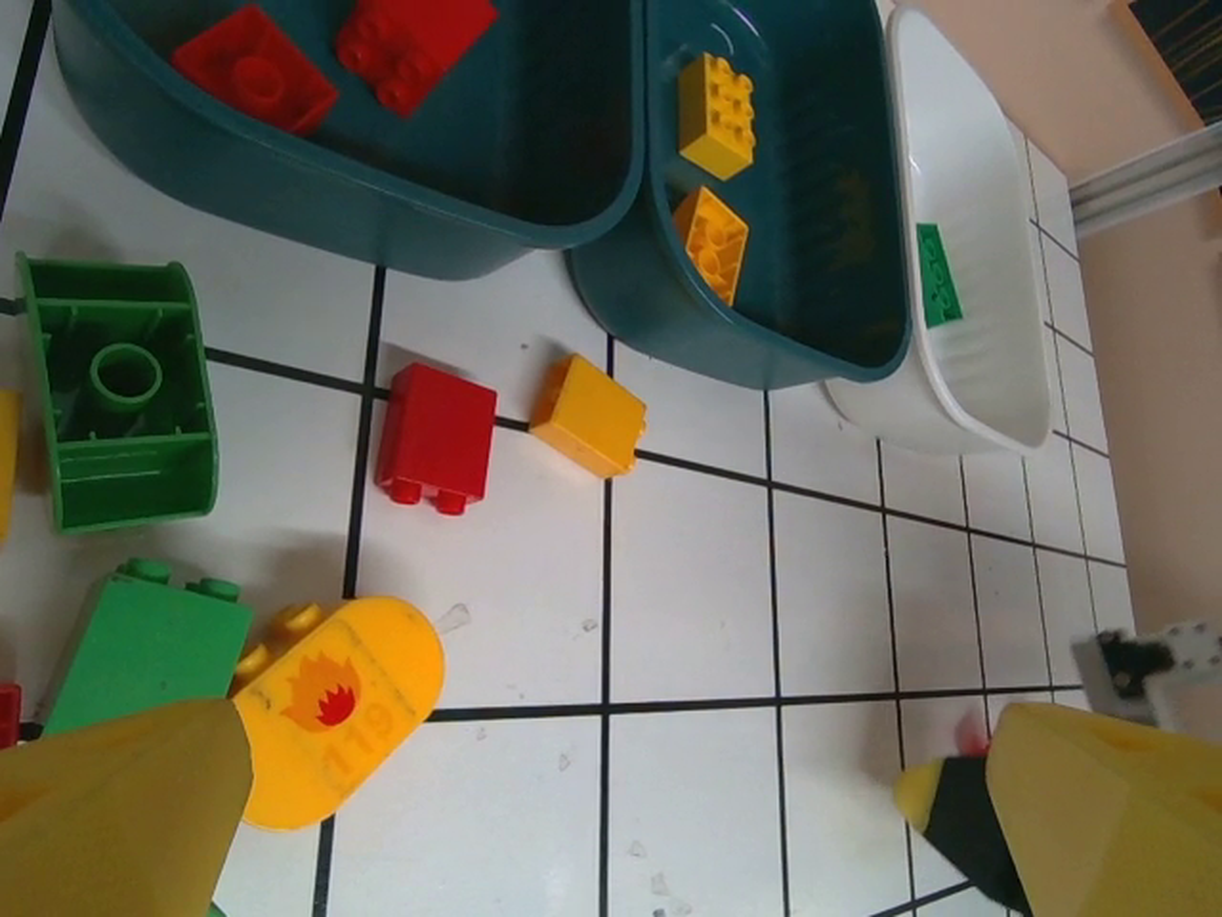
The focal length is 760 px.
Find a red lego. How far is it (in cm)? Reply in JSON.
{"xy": [434, 449], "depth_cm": 23.5}
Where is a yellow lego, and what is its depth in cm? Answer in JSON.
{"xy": [587, 415], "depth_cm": 27.8}
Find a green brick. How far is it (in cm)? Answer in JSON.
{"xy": [155, 644], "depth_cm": 16.5}
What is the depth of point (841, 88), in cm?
39.1
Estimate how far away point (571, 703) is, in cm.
26.8
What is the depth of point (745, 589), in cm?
33.8
